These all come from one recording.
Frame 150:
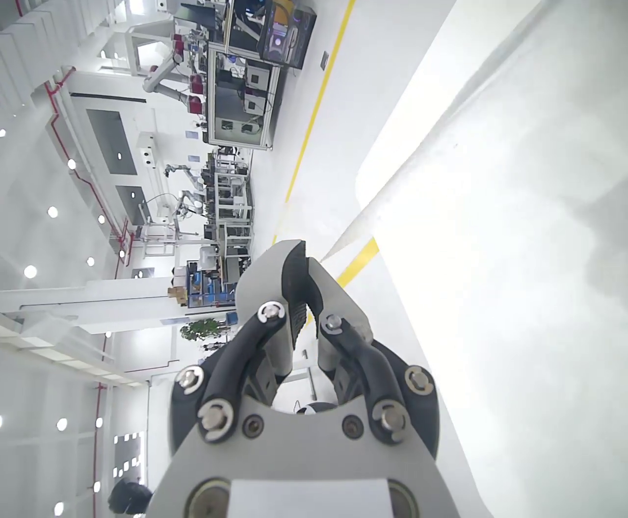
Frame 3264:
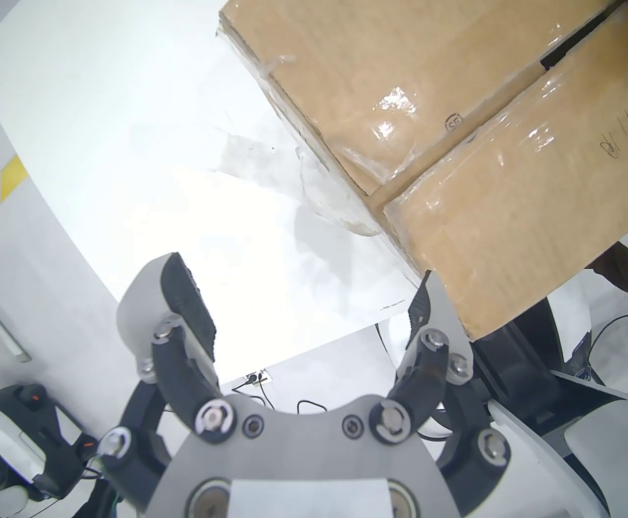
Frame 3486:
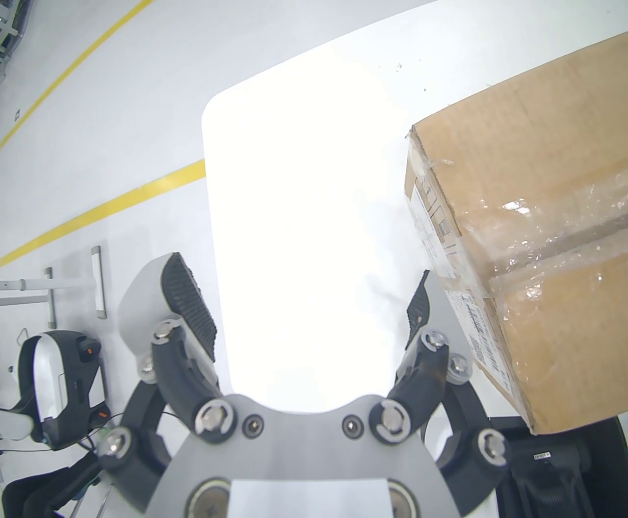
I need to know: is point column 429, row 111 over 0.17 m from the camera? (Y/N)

Y

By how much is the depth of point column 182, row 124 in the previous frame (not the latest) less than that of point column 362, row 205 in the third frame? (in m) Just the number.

0.08

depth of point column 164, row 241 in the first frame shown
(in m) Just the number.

5.09

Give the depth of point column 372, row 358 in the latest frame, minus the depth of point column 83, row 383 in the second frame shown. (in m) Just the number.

-0.84

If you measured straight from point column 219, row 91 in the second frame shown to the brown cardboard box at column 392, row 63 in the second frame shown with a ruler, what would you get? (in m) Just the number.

0.22

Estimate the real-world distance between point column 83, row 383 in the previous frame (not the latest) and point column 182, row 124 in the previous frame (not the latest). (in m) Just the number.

1.63

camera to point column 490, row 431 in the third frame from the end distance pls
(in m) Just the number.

0.26

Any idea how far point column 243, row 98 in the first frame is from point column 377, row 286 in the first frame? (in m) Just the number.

2.78

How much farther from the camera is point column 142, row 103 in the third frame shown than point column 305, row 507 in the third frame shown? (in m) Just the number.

1.32

